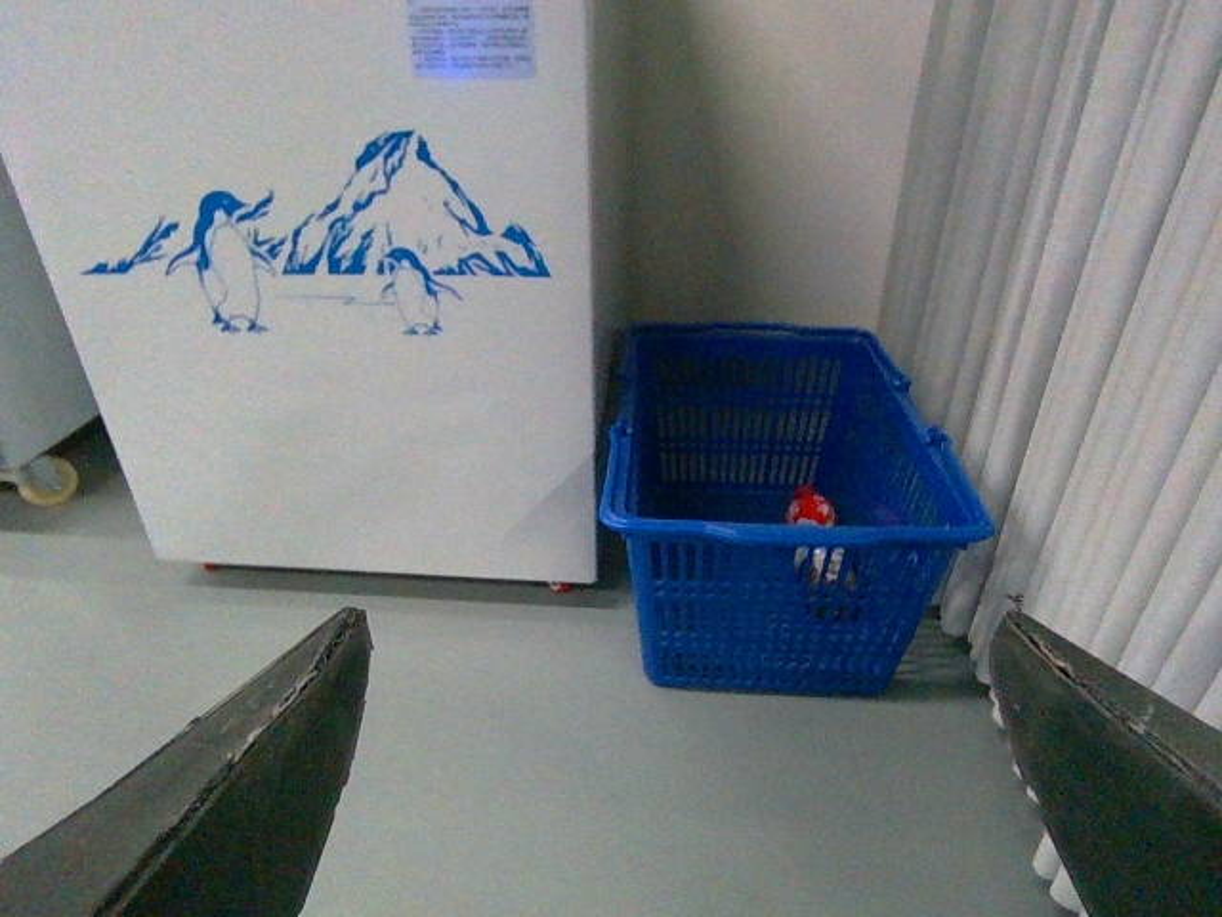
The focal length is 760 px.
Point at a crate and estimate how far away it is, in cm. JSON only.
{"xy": [793, 593], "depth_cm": 72.4}
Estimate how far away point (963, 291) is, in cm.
81.6
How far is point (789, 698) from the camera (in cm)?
80.3
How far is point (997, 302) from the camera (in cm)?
74.9
